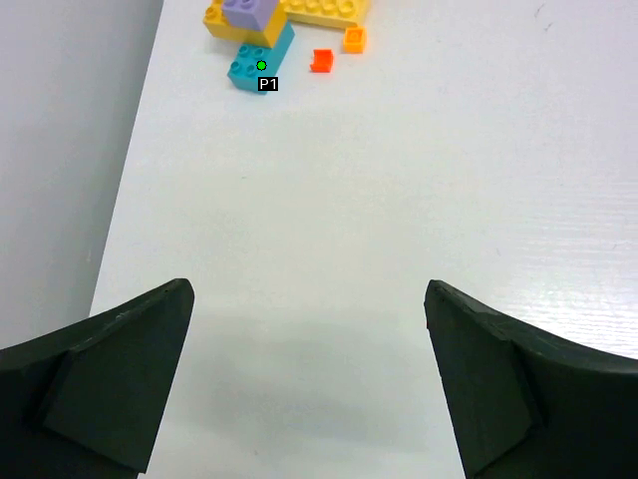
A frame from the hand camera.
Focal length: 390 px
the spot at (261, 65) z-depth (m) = 0.32
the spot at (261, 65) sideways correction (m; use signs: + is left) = 0.04
